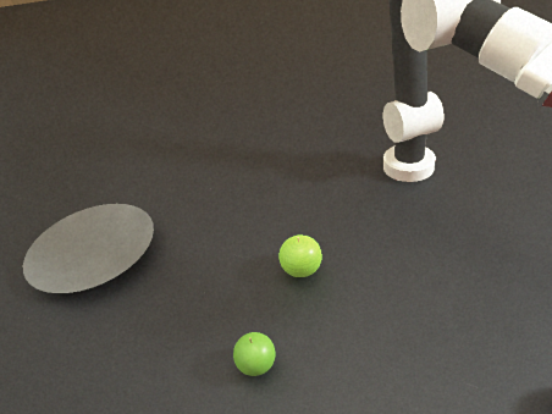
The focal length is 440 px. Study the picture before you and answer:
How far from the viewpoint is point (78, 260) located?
874mm

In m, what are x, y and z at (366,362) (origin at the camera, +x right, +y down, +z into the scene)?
(0.131, 0.224, 0.632)

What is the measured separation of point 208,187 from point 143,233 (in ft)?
0.643

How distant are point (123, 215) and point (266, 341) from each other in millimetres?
486

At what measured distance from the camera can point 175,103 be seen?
4.620ft

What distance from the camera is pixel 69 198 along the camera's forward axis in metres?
1.058

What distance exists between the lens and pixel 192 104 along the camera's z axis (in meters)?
1.386

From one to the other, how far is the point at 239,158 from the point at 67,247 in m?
0.440

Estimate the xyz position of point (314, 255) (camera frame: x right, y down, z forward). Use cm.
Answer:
(6.4, 8.2, 73.8)

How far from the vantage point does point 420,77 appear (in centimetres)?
84.4

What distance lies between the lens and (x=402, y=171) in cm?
93.3

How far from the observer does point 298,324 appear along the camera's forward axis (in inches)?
27.48

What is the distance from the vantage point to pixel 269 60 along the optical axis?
5.242 ft
